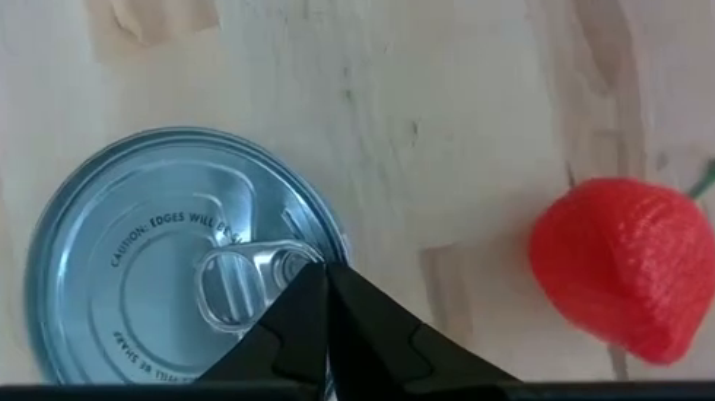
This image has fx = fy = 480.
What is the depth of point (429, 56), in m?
0.14
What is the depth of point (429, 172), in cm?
13.6
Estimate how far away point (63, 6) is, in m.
0.16
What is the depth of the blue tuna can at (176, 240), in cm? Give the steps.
True span: about 8.0 cm
Edges: (36, 354), (276, 161)
Span in the image = sqrt((276 - 36)^2 + (354 - 161)^2) = 308 px
Distance from the camera = focal length * true span / span in the image = 480 * 8.0 / 308 = 12.5 cm
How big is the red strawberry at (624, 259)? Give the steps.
True span: about 3.6 cm
Edges: (588, 332), (661, 186)
Span in the image = sqrt((661 - 588)^2 + (332 - 186)^2) = 163 px
